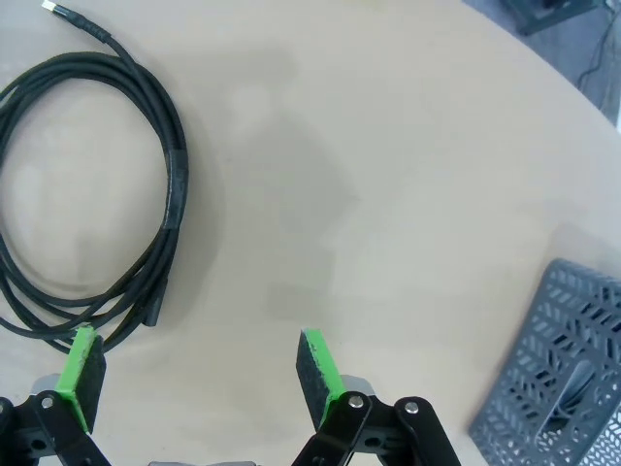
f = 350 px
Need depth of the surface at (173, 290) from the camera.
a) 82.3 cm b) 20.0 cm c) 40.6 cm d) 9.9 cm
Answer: b)
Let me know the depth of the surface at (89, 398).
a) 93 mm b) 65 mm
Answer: a)
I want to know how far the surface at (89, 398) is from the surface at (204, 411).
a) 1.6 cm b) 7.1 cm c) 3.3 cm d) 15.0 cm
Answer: d)
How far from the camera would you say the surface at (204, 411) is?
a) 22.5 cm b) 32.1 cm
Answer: a)
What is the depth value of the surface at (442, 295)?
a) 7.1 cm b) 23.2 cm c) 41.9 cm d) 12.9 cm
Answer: b)
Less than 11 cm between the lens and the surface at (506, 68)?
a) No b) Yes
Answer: a)
